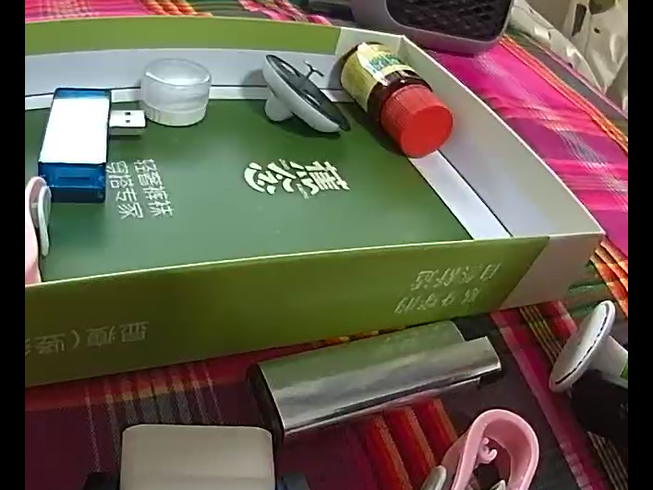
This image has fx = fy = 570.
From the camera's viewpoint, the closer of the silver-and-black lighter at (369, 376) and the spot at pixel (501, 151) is the silver-and-black lighter at (369, 376).
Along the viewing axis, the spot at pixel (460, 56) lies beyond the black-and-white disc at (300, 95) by 167 mm.
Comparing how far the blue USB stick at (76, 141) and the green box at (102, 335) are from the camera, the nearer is the green box.
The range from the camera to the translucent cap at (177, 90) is 206 mm.
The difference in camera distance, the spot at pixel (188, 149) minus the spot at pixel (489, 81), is -152 mm.
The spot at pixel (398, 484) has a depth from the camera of 136 mm.
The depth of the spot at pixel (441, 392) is 155 mm.
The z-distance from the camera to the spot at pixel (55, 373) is 119 mm.
